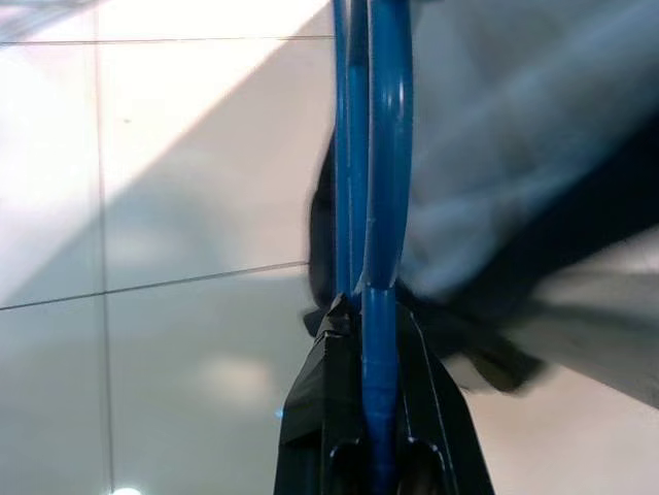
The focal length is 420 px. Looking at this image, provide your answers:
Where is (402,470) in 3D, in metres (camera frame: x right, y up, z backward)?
(0.011, -0.034, -0.064)

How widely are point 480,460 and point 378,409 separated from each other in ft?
0.05

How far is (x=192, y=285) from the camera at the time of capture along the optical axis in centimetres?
71.5

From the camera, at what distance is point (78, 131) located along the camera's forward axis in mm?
742

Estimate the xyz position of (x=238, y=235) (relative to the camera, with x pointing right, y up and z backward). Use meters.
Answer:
(-0.172, 0.022, -0.756)

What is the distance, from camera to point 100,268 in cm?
68.6

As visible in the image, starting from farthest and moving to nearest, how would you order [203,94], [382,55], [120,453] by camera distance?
[203,94] > [120,453] > [382,55]

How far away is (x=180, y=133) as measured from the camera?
0.78 meters

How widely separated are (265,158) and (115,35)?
1.254 feet

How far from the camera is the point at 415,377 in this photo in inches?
2.81

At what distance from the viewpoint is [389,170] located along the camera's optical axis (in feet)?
0.20

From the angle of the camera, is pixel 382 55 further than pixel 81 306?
No

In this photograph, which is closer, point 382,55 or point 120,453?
point 382,55

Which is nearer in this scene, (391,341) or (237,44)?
(391,341)

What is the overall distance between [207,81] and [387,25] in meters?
0.85

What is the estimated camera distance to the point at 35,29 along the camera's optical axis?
0.79 meters

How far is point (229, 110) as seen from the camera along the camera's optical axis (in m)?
0.81

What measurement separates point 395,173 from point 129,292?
0.72m

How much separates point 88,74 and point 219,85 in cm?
23.9

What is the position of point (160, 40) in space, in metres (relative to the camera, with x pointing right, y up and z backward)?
(-0.345, 0.413, -0.826)

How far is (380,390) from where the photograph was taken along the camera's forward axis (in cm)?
6.8

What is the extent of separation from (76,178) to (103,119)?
0.12 meters

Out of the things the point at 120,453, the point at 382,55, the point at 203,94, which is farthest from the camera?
the point at 203,94
